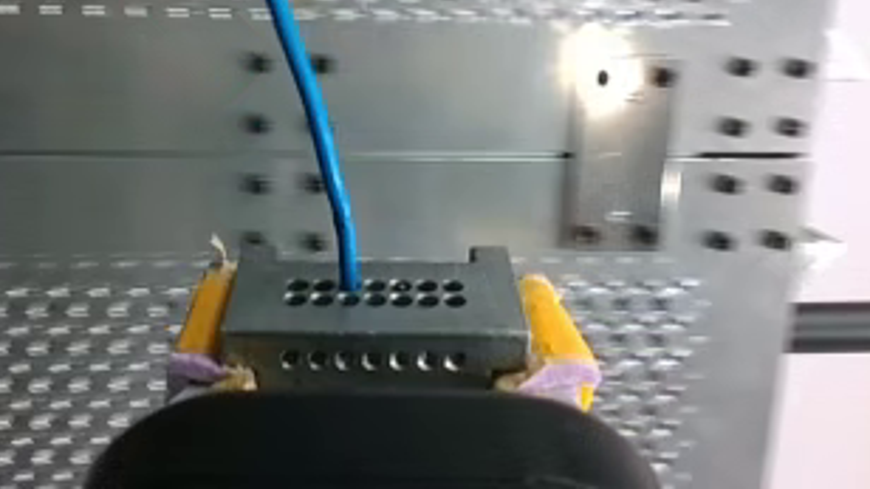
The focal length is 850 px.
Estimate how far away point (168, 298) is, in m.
0.438
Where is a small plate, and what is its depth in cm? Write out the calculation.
Location: (617, 156)
Endpoints: (617, 29), (617, 250)
Span in pixels = 250 - 29 = 221 px
True span ≈ 11.3 cm
Depth = focal length × true span / span in pixels = 850 × 11.3 / 221 = 43.5 cm
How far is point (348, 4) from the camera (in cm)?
41.6
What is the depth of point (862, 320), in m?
0.494
